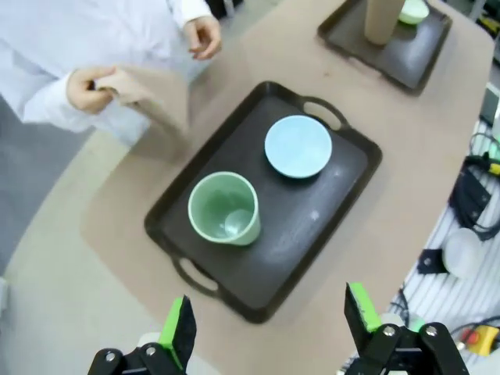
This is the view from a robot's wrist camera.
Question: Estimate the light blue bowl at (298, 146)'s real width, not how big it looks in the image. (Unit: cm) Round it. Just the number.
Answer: 11

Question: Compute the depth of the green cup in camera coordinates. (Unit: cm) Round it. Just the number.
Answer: 46

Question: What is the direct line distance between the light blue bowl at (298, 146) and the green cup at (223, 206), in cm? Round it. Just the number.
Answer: 16

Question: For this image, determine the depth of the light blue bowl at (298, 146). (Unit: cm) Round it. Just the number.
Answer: 47

